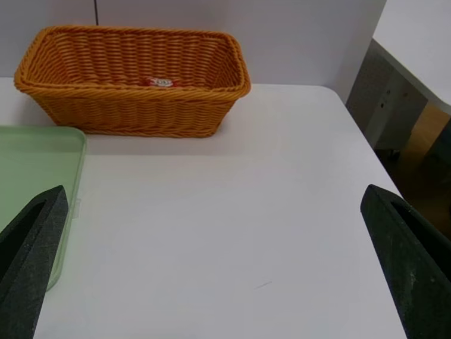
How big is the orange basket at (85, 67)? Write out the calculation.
Real span ~ 28.7 cm
Edges: (14, 77), (249, 86)
Apparent span = sqrt((249 - 14)**2 + (86 - 77)**2) = 235 px
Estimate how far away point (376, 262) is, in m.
0.40
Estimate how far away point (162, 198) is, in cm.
45.0
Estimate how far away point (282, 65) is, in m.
0.65
